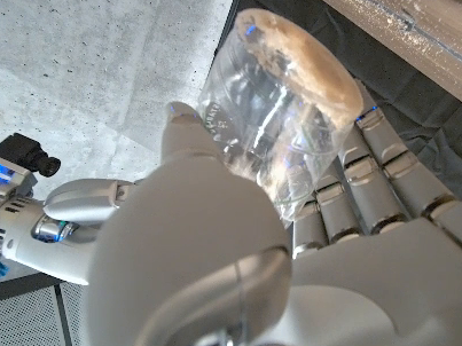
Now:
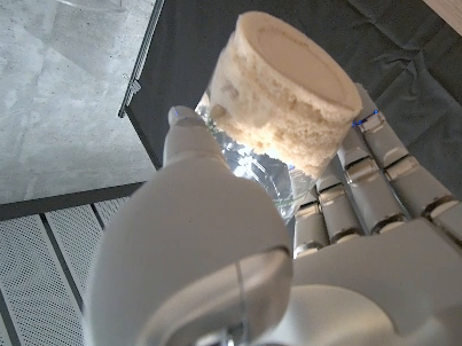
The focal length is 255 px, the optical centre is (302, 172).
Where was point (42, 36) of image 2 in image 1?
[117, 127]
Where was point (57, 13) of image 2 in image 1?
[130, 107]
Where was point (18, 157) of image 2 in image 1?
hidden
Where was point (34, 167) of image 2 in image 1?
hidden
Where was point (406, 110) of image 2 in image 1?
hidden
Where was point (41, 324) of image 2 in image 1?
out of view
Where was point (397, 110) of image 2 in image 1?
hidden
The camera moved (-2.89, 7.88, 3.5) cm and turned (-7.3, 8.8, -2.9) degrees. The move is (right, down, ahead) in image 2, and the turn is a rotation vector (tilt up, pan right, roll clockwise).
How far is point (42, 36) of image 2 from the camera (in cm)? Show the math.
Same point in image 1: (117, 127)
Lens distortion: small, but non-square pixels can throw off triangulation
Depth ≈ 83.4 cm
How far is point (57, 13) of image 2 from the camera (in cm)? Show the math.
Same point in image 1: (130, 107)
Lens distortion: small, but non-square pixels can throw off triangulation
Depth ≈ 81.3 cm
